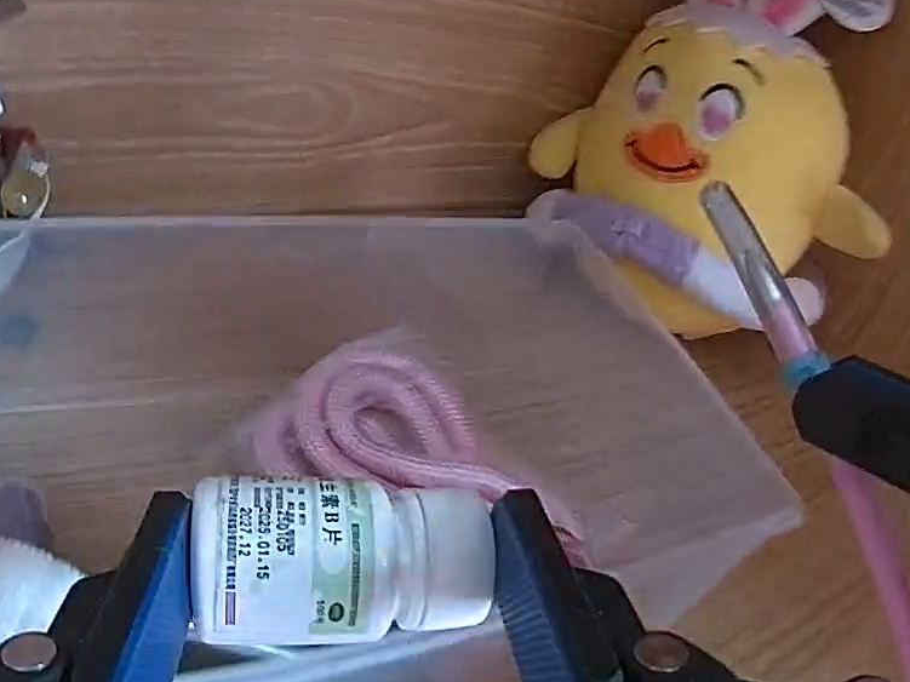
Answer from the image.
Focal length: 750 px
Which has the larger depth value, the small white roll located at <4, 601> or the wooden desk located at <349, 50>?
The wooden desk.

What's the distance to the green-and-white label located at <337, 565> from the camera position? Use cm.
11 centimetres, roughly.

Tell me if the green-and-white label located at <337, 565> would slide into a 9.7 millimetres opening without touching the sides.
no

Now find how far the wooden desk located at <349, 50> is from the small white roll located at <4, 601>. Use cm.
Roughly 30 centimetres.

